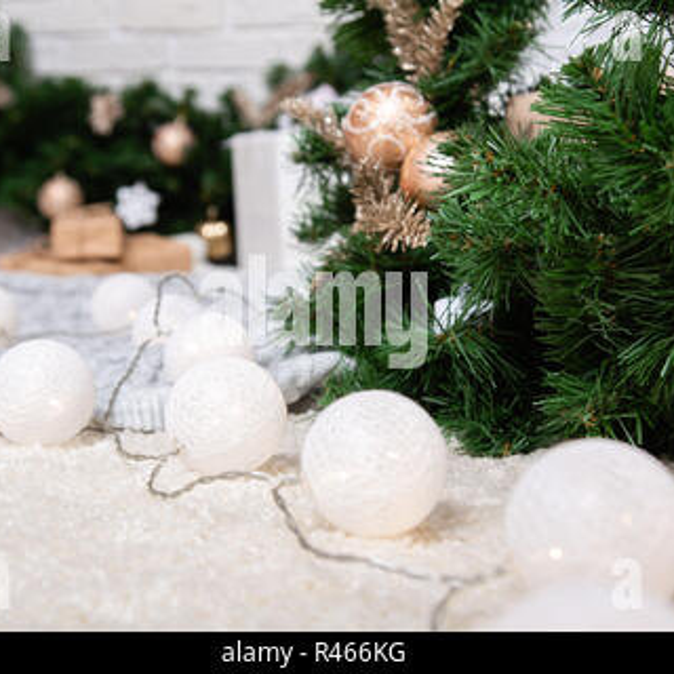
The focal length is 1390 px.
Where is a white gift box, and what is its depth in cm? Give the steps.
Position in the image: (268, 199)
Endpoints: (262, 131), (274, 270)
Span in pixels = sqrt((274 - 262)**2 + (270 - 131)**2) = 140 px
True span ~ 12.0 cm
Depth = focal length * true span / span in pixels = 1390 * 12.0 / 140 = 119.1 cm
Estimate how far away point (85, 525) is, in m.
0.659
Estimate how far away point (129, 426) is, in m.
0.793
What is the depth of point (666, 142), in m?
0.602
